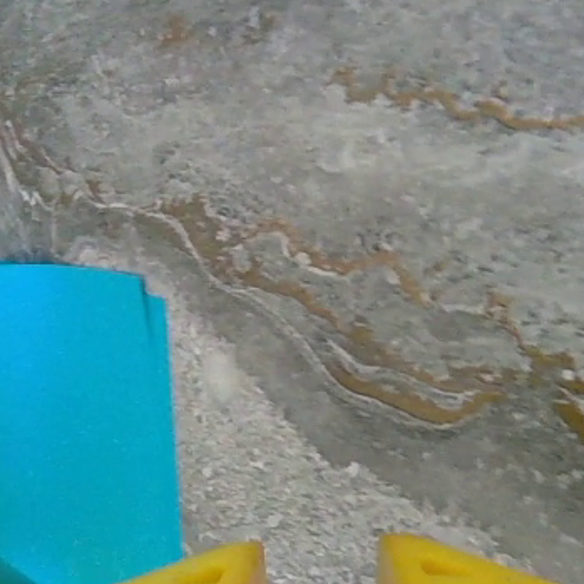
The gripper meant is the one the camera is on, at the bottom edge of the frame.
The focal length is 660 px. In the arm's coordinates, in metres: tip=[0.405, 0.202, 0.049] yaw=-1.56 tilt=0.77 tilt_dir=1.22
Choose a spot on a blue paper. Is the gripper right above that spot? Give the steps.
Blue paper: pixel (57, 345)
Spot straight below the gripper: (438, 494)
Offset right in the image ≈ -0.124 m
Offset up in the image ≈ 0.010 m
Image right, in the arm's axes = (cos(yaw), sin(yaw)) = (cos(-1.56), sin(-1.56)) = (0.011, -1.000)
Image up, in the arm's axes = (-sin(yaw), cos(yaw)) = (1.000, 0.011)
Move = offset right × image right + offset up × image up = -0.124 × (0.011, -1.000) + 0.010 × (1.000, 0.011) = (0.009, 0.124) m
New position = tip + move = (0.405, 0.202) + (0.009, 0.124) = (0.414, 0.326) m
Length of the move = √(0.009² + 0.124²) = 0.124 m
Lined up (within 0.02 m)? 0.124 ≥ 0.02, so no
